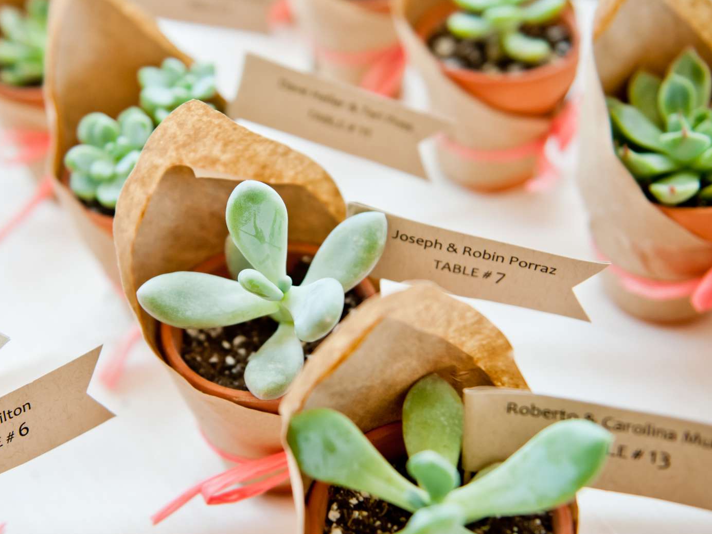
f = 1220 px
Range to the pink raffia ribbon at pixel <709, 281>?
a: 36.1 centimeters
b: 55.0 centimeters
a
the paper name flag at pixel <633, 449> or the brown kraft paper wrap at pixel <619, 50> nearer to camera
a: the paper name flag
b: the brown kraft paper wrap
a
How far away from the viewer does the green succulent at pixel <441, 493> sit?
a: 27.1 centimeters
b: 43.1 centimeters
a
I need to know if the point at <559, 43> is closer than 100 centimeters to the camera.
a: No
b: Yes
b
